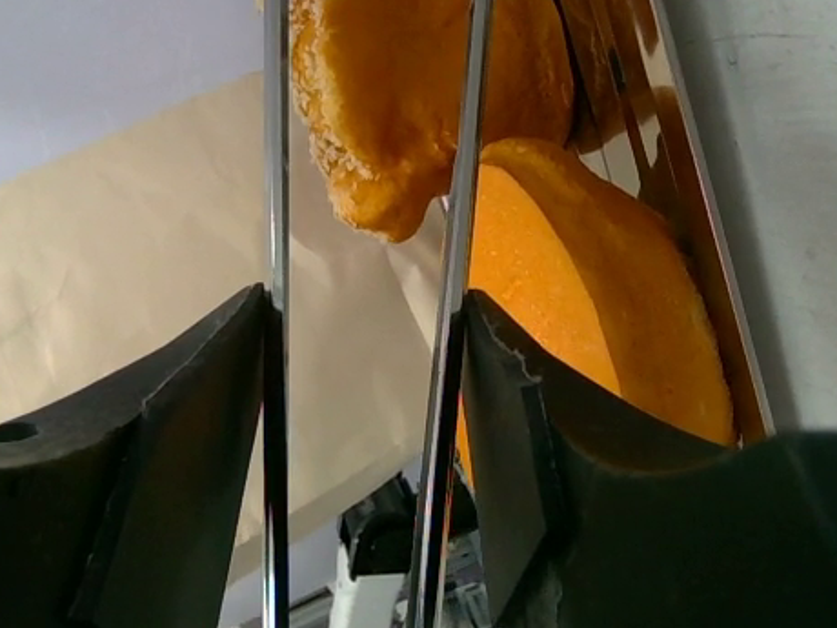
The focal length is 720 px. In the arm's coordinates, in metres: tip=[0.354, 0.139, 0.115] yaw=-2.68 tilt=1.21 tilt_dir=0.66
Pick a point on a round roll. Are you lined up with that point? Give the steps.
Round roll: pixel (595, 301)
Where the gripper would land if lowered vertically: (768, 161)
Error right in the picture ~ 0.011 m, after correcting for the viewing angle (in raw pixels, the point is left of the landing spot)
Error up in the picture ~ -0.025 m
Picture right, in the arm's axes = (cos(yaw), sin(yaw)) = (cos(-2.68), sin(-2.68)) = (-0.895, -0.445)
Picture up, in the arm's axes = (-sin(yaw), cos(yaw)) = (0.445, -0.895)
Move = error right * picture right + error up * picture up = 0.011 * (-0.895, -0.445) + (-0.025) * (0.445, -0.895) = (-0.021, 0.017) m
Target = tip + move = (0.354, 0.139) + (-0.021, 0.017) = (0.333, 0.156) m
Length of the move = sqrt((-0.021)**2 + 0.017**2) = 0.027 m
Lined up (within 0.02 m)? 0.027 >= 0.02, so no
